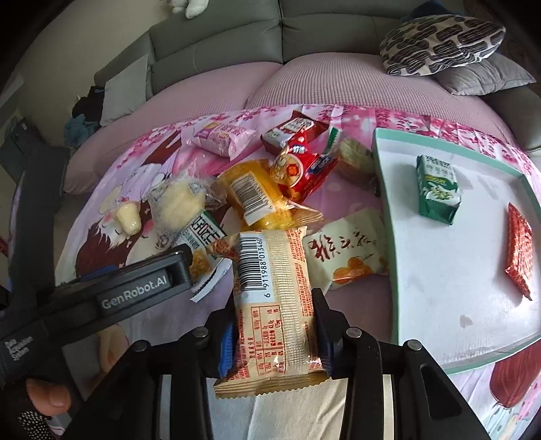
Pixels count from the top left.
> Let me know the depth of the long beige snack packet @ column 271, row 305.
1: 0.02 m
2: 0.09 m
3: 0.04 m
4: 0.01 m
2
> Nearer to camera: the shallow white tray @ column 440, row 271, or point column 107, row 152?
1: the shallow white tray @ column 440, row 271
2: point column 107, row 152
1
> What's the z-distance of the yellow packet @ column 257, row 196 from the camera?
1: 0.04 m
2: 0.16 m
3: 0.08 m
4: 0.33 m
2
> Tell me how far into the scene the green carton @ column 438, row 188 sits, measured from the camera.
1: 0.03 m
2: 0.07 m
3: 0.14 m
3
> Point column 165, row 337 is further than point column 252, row 398 by how much?
1: 0.10 m
2: 0.02 m
3: 0.06 m
4: 0.04 m
4
